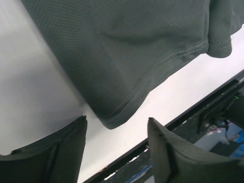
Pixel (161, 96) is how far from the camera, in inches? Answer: 7.9 inches.
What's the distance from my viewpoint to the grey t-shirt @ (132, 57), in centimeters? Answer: 13.6 centimeters.
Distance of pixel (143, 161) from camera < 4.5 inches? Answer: Nope.
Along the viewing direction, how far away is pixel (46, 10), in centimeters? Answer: 8.5 centimeters.
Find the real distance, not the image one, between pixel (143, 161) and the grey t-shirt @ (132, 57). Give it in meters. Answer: 0.210 meters.
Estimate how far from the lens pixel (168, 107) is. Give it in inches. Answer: 8.9 inches.
